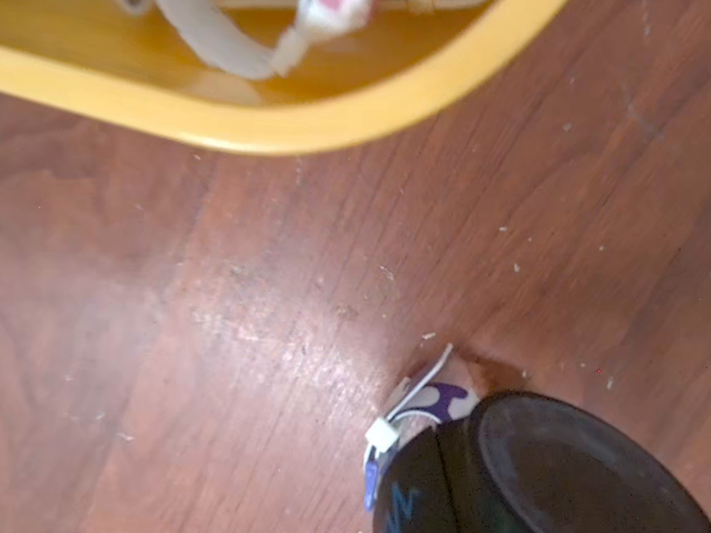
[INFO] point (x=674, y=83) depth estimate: 4.8 inches
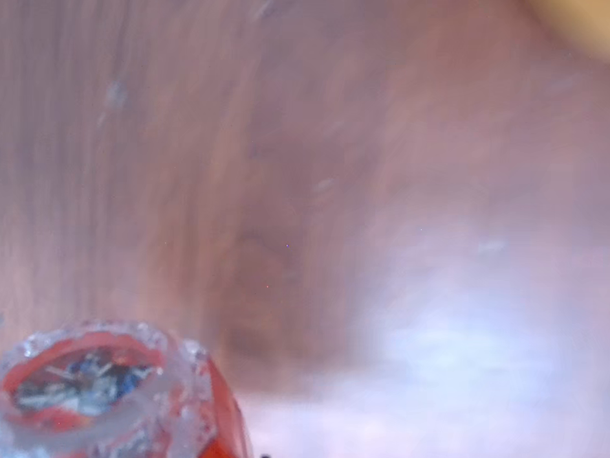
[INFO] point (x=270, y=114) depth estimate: 4.6 inches
